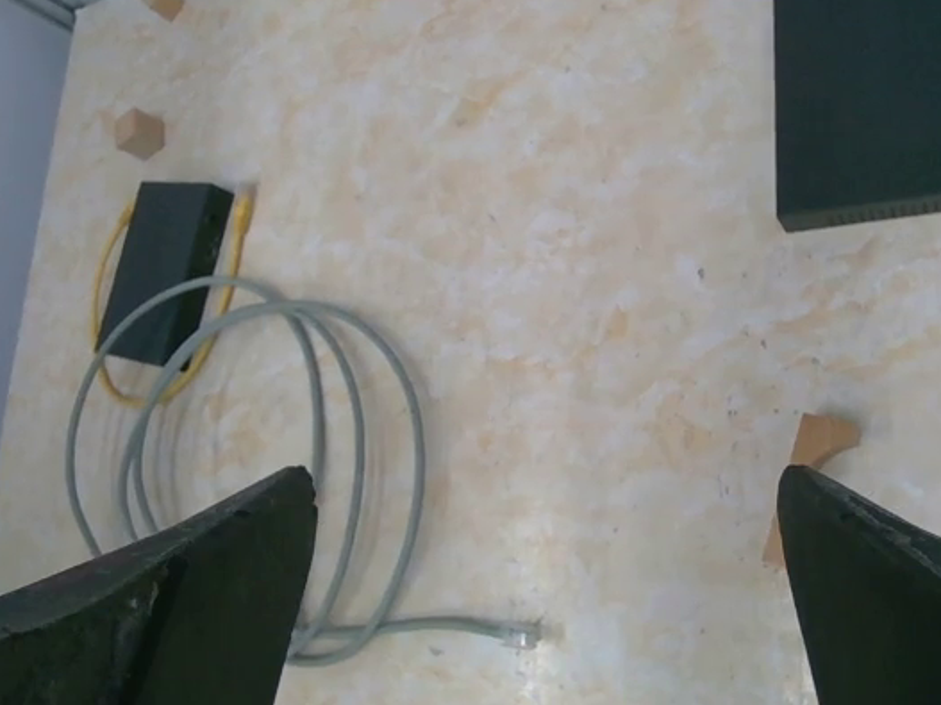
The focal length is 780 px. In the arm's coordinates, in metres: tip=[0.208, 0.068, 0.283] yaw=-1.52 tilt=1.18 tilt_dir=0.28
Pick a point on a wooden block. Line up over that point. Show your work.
Wooden block: at (825, 432)
Where the gripper would land: (817, 535)
Gap right in the picture ≈ 0.011 m
Gap up in the picture ≈ 0.047 m
Picture right, in the arm's axes = (cos(yaw), sin(yaw)) = (cos(-1.52), sin(-1.52)) = (0.051, -0.999)
Picture up, in the arm's axes = (-sin(yaw), cos(yaw)) = (0.999, 0.051)
Move = gap right × picture right + gap up × picture up = 0.011 × (0.051, -0.999) + 0.047 × (0.999, 0.051) = (0.048, -0.009) m
Goal = tip + move = (0.208, 0.068) + (0.048, -0.009) = (0.256, 0.059) m
Distance to move = √(0.048² + (-0.009)²) = 0.049 m
Already lined up (within 0.02 m)? 0.049 ≥ 0.02, so no
